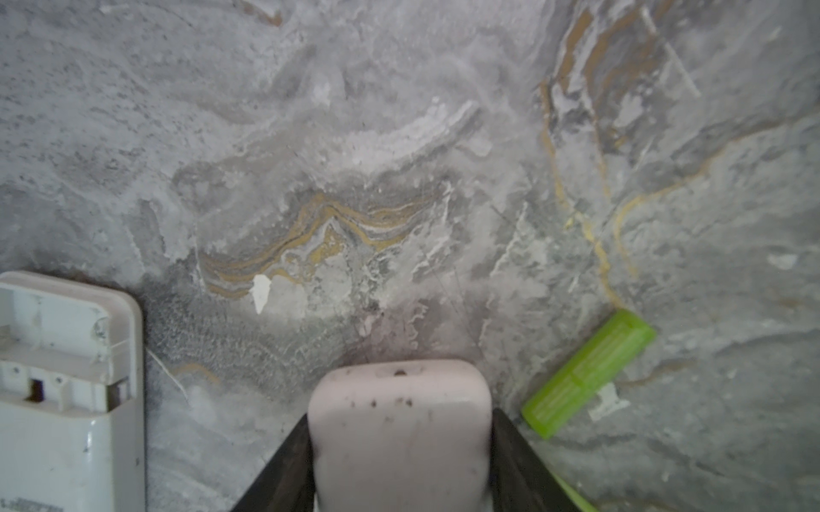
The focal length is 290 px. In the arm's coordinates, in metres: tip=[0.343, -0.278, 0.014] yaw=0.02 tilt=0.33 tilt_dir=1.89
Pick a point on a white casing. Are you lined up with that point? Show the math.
White casing: pixel (399, 420)
Spot straight below the gripper: (398, 430)
Error right in the picture ≈ 0.001 m
Error up in the picture ≈ 0.014 m
Picture right, in the arm's axes = (cos(yaw), sin(yaw)) = (cos(0.02), sin(0.02)) = (1.000, 0.020)
Picture up, in the arm's axes = (-sin(yaw), cos(yaw)) = (-0.020, 1.000)
Move = error right × picture right + error up × picture up = 0.001 × (1.000, 0.020) + 0.014 × (-0.020, 1.000) = (0.001, 0.014) m
New position = tip + move = (0.343, -0.278) + (0.001, 0.014) = (0.344, -0.264) m
Distance to move = √(0.001² + 0.014²) = 0.014 m
Lined up (within 0.02 m)? 0.014 < 0.02, so yes
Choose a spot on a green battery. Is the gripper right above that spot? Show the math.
Green battery: pixel (625, 335)
Spot straight below the gripper: (398, 430)
Error right in the picture ≈ 0.064 m
Error up in the picture ≈ 0.035 m
Picture right, in the arm's axes = (cos(yaw), sin(yaw)) = (cos(0.02), sin(0.02)) = (1.000, 0.020)
Picture up, in the arm's axes = (-sin(yaw), cos(yaw)) = (-0.020, 1.000)
Move = error right × picture right + error up × picture up = 0.064 × (1.000, 0.020) + 0.035 × (-0.020, 1.000) = (0.063, 0.036) m
New position = tip + move = (0.343, -0.278) + (0.063, 0.036) = (0.406, -0.242) m
Distance to move = √(0.063² + 0.036²) = 0.073 m
Lined up (within 0.02 m)? 0.073 ≥ 0.02, so no
